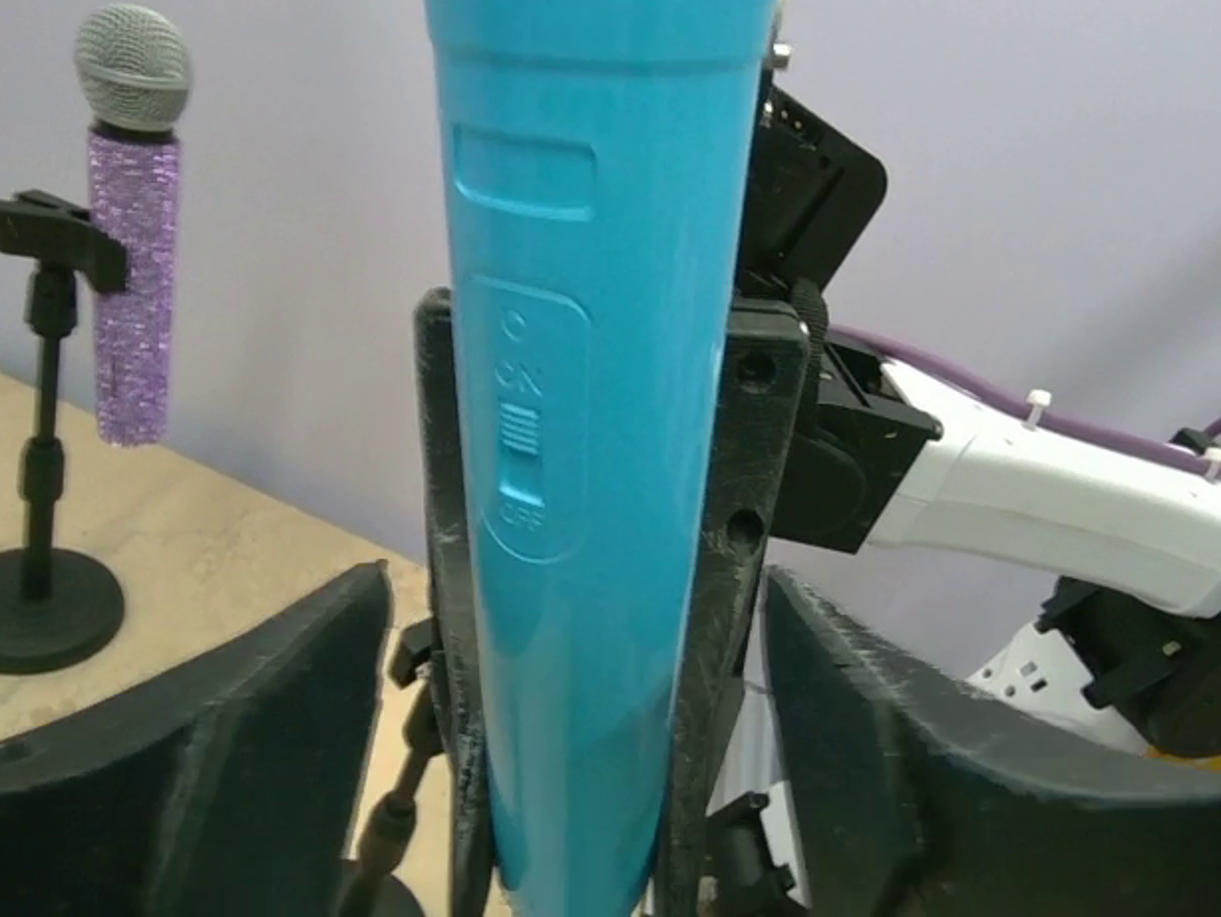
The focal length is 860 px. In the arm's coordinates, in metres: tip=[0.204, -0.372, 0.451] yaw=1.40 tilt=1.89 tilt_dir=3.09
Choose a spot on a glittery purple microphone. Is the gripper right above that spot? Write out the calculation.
Glittery purple microphone: at (130, 46)
Going straight down, the gripper lands at: (497, 762)
Error right in the picture ≈ -0.229 m
Error up in the picture ≈ 0.323 m
Picture right, in the arm's axes = (cos(yaw), sin(yaw)) = (cos(1.40), sin(1.40)) = (0.170, 0.985)
Picture up, in the arm's axes = (-sin(yaw), cos(yaw)) = (-0.985, 0.170)
Move = error right × picture right + error up × picture up = -0.229 × (0.170, 0.985) + 0.323 × (-0.985, 0.170) = (-0.357, -0.171) m
Target = tip + move = (0.204, -0.372) + (-0.357, -0.171) = (-0.153, -0.543) m
Distance to move = √((-0.357)² + (-0.171)²) = 0.396 m
Lined up (within 0.02 m)? 0.396 ≥ 0.02, so no
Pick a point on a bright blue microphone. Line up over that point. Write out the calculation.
Bright blue microphone: at (597, 52)
Going straight down, the gripper lands at: (497, 762)
Error right in the picture ≈ -0.026 m (measured parallel to the ground, though from here the point appears right of the landing spot)
Error up in the picture ≈ -0.034 m (measured parallel to the ground, though from here the point appears above the landing spot)
Picture right, in the arm's axes = (cos(yaw), sin(yaw)) = (cos(1.40), sin(1.40)) = (0.170, 0.985)
Picture up, in the arm's axes = (-sin(yaw), cos(yaw)) = (-0.985, 0.170)
Move = error right × picture right + error up × picture up = -0.026 × (0.170, 0.985) + (-0.034) × (-0.985, 0.170) = (0.029, -0.031) m
Target = tip + move = (0.204, -0.372) + (0.029, -0.031) = (0.233, -0.403) m
Distance to move = √(0.029² + (-0.031)²) = 0.042 m
Lined up already (within 0.02 m)? 0.042 ≥ 0.02, so no
